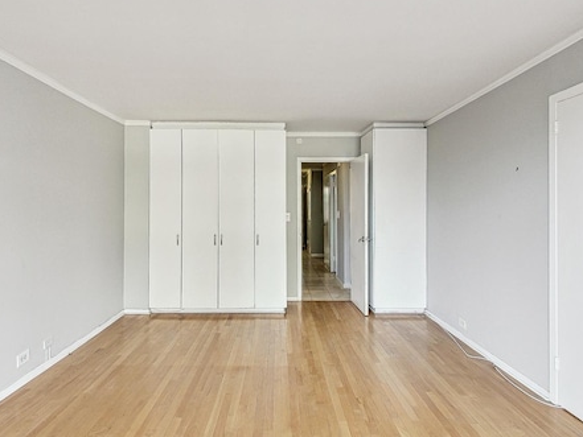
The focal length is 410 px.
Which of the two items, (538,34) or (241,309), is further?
(241,309)

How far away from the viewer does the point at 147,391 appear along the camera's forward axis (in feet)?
9.87

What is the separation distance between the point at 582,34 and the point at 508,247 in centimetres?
161

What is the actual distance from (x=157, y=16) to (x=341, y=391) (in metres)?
2.81

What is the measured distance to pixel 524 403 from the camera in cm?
289

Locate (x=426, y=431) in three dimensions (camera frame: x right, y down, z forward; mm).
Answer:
(823, 1305, 2492)

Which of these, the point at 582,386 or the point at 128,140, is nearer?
the point at 582,386

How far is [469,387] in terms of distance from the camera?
3149 mm

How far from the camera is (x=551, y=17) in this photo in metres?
2.54

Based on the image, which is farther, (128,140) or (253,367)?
(128,140)

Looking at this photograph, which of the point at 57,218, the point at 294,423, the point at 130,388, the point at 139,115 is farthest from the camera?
the point at 139,115

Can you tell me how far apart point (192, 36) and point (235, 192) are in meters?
2.71

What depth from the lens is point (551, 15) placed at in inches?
98.5

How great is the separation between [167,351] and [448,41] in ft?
11.6

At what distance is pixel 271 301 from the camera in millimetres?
5322

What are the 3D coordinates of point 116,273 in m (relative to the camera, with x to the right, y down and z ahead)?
(-2.15, 0.69, 4.96)

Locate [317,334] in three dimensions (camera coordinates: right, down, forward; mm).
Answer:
(288, 1289, 4501)

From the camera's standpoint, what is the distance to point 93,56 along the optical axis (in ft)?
9.97

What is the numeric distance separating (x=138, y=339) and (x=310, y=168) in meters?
7.04

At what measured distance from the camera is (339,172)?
27.6 feet

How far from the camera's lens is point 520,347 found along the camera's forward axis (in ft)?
10.8

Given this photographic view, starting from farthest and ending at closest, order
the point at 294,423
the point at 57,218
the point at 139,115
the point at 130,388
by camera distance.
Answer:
the point at 139,115
the point at 57,218
the point at 130,388
the point at 294,423

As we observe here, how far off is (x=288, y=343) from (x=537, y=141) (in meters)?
2.83
